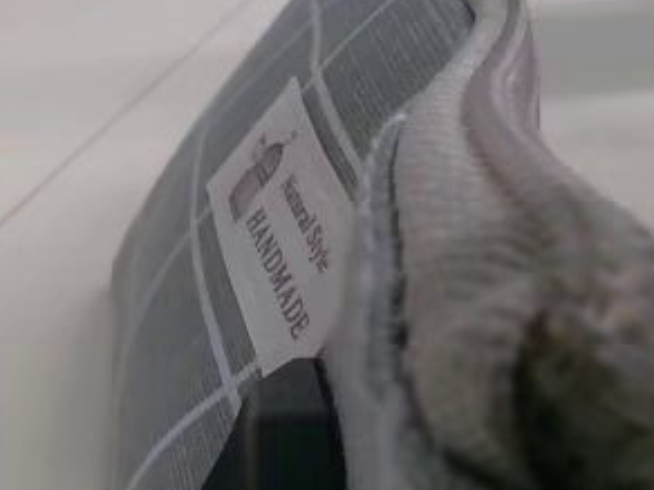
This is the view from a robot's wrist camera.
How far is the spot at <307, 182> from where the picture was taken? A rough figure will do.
roughly 14 cm
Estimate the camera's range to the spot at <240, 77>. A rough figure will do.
roughly 18 cm
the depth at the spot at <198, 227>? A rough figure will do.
roughly 16 cm
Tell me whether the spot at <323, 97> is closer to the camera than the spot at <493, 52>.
no
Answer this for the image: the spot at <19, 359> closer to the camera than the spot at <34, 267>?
yes
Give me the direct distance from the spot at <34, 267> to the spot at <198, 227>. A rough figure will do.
roughly 13 cm
